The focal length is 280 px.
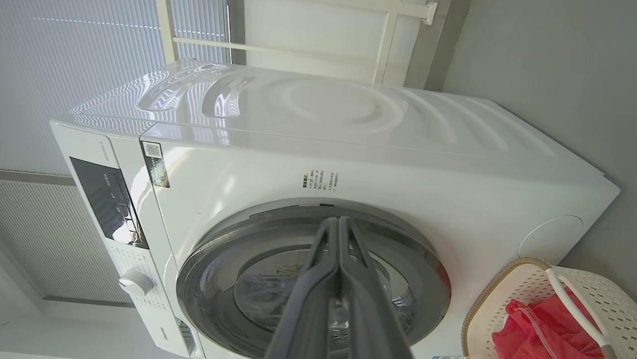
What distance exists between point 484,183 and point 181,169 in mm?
427

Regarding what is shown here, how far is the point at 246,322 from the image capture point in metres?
0.541

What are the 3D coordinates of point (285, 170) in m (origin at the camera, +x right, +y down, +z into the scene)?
(-0.046, -0.012, 0.380)

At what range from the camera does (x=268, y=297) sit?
530 mm

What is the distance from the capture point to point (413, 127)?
50.1 cm

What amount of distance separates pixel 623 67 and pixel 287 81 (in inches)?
24.92

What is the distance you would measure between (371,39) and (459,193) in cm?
100.7

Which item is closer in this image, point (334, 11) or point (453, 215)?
point (453, 215)

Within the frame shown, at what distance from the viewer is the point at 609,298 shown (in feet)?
1.011

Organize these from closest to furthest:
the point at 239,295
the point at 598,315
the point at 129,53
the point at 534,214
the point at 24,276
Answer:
the point at 598,315 < the point at 534,214 < the point at 239,295 < the point at 129,53 < the point at 24,276

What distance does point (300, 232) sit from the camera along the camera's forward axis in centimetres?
39.0

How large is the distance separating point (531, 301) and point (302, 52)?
116.4 centimetres

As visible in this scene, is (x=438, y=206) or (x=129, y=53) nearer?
(x=438, y=206)

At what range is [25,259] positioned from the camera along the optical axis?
65.19 inches

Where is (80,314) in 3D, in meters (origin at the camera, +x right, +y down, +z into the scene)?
(-1.603, 0.899, 1.761)

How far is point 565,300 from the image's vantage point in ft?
0.968

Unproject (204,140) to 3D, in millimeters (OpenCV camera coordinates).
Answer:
(-153, -51, 376)

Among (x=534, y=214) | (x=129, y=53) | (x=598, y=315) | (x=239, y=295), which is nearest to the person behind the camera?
(x=598, y=315)

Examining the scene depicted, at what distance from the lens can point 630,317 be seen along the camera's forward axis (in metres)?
0.282

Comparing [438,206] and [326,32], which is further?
[326,32]

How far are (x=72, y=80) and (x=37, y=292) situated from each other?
5.252 ft

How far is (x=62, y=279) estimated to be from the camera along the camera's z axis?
1747 millimetres

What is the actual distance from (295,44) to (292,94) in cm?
73.7
